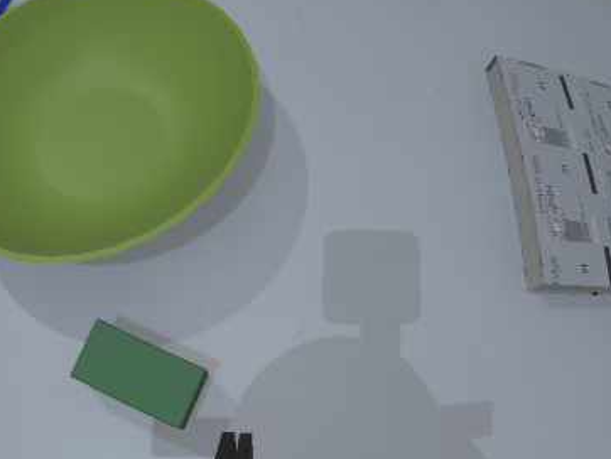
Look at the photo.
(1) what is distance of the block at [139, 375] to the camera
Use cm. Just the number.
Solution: 18.3
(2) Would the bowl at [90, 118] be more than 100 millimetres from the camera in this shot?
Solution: yes
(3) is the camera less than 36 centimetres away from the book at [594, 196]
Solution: yes
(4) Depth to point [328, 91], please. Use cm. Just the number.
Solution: 27.8
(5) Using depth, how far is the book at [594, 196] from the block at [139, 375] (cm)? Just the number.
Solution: 26.4
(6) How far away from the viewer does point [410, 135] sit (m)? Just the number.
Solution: 0.276
